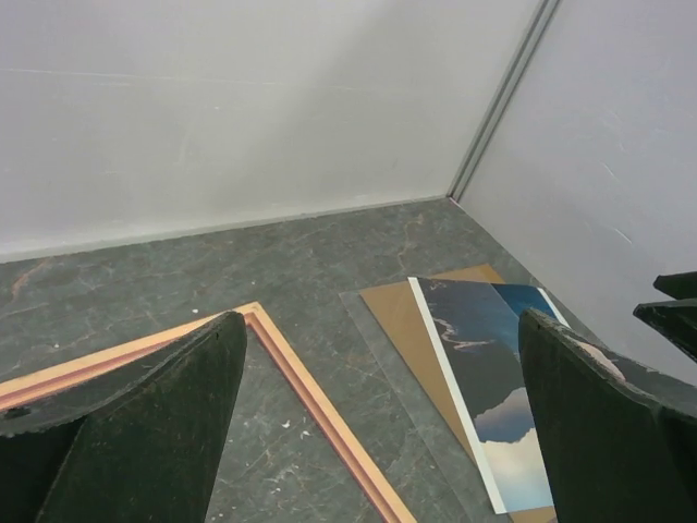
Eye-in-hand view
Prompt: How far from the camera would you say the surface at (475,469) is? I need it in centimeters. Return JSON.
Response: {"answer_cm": 57.4}

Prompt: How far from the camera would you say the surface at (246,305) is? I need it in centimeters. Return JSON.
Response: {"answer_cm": 65.7}

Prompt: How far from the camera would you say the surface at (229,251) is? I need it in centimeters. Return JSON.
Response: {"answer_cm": 74.9}

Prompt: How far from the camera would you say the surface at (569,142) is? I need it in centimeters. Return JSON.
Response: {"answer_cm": 86.2}

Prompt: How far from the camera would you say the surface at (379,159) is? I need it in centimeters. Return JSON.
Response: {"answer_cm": 90.4}

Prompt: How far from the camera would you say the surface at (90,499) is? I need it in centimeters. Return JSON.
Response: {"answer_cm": 7.4}

